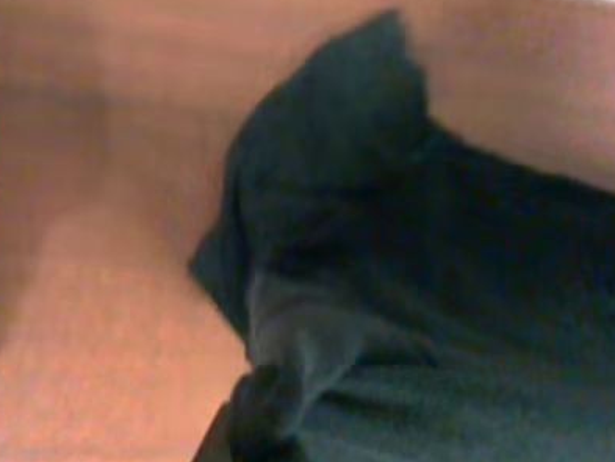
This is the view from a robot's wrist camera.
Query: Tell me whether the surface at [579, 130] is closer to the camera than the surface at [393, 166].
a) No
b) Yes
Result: a) No
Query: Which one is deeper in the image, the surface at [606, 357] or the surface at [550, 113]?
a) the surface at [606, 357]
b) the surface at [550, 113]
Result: b) the surface at [550, 113]
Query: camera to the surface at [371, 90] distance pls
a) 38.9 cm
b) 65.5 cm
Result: a) 38.9 cm
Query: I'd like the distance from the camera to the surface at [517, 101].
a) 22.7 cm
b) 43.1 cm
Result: b) 43.1 cm
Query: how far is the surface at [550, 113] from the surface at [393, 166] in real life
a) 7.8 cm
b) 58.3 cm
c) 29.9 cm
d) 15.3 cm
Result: d) 15.3 cm
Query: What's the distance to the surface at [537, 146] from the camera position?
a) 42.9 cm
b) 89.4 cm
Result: a) 42.9 cm
